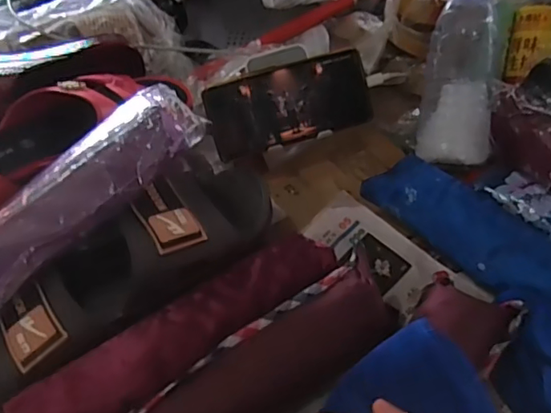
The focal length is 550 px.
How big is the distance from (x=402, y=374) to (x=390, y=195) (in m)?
0.177

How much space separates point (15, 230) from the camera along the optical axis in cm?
39.5

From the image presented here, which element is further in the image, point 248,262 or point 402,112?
point 402,112

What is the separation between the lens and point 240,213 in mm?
472

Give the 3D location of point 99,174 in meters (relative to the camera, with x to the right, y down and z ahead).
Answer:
(-0.128, -0.023, 0.403)

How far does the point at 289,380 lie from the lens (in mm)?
390

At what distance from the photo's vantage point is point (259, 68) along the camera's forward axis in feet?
1.766

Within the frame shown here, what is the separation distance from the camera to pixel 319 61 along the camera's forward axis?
0.535 meters

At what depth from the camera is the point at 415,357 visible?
1.126ft

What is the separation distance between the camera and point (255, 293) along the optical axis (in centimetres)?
40.6

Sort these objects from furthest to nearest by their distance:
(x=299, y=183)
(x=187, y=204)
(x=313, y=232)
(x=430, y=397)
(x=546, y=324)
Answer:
1. (x=299, y=183)
2. (x=313, y=232)
3. (x=187, y=204)
4. (x=546, y=324)
5. (x=430, y=397)

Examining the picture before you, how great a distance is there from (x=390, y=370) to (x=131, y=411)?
6.73 inches

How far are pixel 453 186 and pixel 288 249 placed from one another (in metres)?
0.147

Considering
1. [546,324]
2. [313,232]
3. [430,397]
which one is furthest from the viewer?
[313,232]

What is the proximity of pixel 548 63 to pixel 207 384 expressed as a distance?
40.6 centimetres

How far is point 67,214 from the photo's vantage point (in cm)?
40.1

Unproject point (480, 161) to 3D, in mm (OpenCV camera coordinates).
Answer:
(191, -42, 513)

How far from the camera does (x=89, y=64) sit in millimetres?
509

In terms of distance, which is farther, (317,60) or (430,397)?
(317,60)

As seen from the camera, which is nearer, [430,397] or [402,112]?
[430,397]

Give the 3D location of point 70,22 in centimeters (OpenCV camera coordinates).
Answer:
(-21.0, -18.9, 56.7)

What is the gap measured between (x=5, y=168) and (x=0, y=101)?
0.211 ft

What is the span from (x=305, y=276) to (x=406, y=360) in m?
0.098
